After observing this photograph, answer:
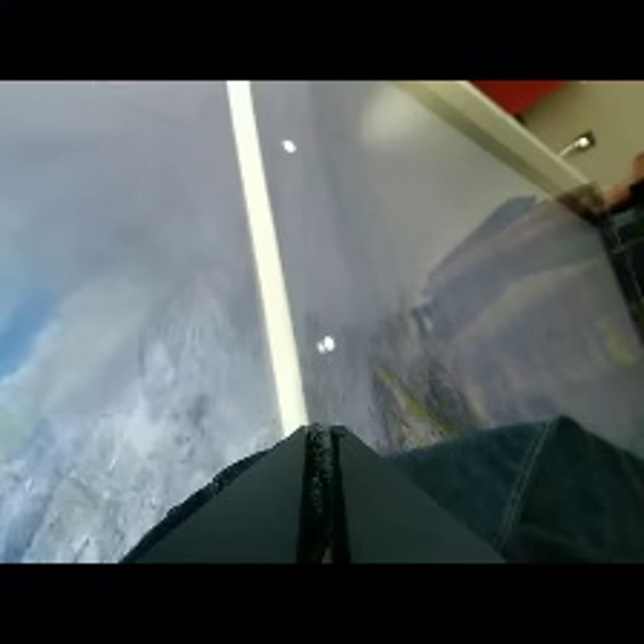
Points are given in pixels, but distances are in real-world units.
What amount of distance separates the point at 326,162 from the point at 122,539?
0.433 m

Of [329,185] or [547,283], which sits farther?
[547,283]

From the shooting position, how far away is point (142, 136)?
1.591 ft

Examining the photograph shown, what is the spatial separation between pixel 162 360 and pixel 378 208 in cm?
36.8

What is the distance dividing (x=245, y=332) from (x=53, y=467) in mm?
178

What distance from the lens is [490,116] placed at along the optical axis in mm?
1085

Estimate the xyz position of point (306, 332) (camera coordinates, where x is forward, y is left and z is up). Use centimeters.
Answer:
(53.7, -0.3, 0.1)

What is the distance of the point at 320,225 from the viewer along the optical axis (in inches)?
24.26

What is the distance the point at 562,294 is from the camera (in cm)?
106.5

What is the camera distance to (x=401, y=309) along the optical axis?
66.7 cm

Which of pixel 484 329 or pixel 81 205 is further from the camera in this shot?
pixel 484 329

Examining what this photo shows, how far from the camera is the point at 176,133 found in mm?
515

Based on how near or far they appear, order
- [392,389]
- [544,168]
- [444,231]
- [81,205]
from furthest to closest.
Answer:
[544,168], [444,231], [392,389], [81,205]

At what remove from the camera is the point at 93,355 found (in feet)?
1.252

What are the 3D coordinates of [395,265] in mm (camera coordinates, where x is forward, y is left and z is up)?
(693, -93, 67)

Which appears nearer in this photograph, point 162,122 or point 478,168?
point 162,122

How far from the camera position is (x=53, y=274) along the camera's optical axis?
0.384 metres

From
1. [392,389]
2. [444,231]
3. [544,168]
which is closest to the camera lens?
[392,389]

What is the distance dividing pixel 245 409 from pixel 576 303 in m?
0.810

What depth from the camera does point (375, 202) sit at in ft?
2.335

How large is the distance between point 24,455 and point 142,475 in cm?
6.6

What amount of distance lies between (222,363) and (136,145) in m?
0.164

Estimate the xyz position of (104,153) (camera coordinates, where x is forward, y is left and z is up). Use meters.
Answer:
(0.450, 0.129, 0.117)
